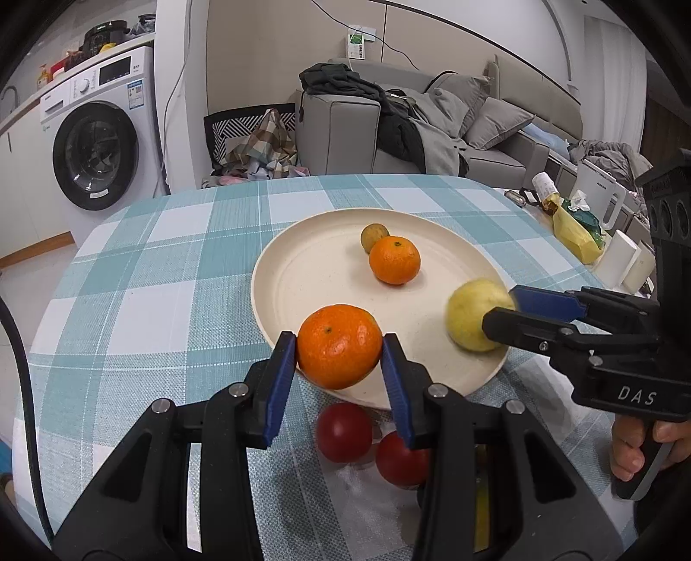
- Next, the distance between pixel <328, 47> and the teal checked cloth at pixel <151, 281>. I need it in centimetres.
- Roughly 147.7 cm.
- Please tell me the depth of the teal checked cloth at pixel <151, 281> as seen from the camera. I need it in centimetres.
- The depth is 19.9 cm.
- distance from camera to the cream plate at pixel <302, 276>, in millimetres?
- Roughly 210 mm.
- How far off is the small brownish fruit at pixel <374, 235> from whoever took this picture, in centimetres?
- Close to 21.9 cm.
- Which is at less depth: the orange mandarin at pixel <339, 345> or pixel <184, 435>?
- Pretty sure it's pixel <184, 435>.
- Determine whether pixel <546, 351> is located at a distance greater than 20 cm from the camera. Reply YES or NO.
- NO
